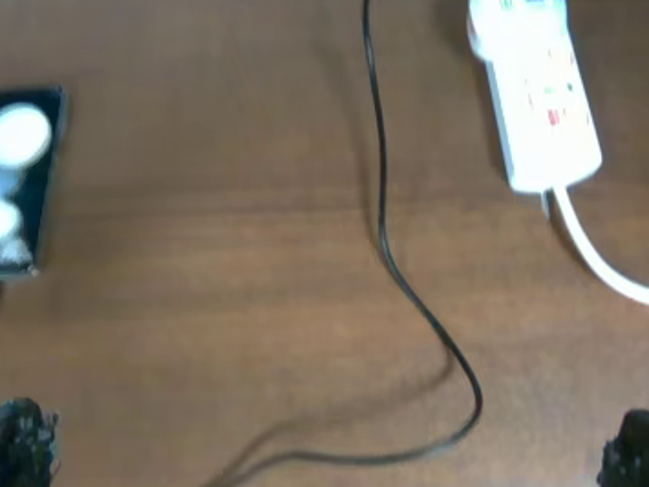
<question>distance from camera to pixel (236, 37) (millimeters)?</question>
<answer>509 millimeters</answer>
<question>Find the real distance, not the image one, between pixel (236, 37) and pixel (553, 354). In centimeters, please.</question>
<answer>35.9 centimeters</answer>
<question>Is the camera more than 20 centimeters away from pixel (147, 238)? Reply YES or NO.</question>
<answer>YES</answer>
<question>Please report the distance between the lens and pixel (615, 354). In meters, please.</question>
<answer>0.395 meters</answer>
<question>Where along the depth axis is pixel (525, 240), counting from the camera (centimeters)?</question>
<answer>42.6 centimeters</answer>
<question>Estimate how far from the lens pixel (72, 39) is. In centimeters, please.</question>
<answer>52.3 centimeters</answer>
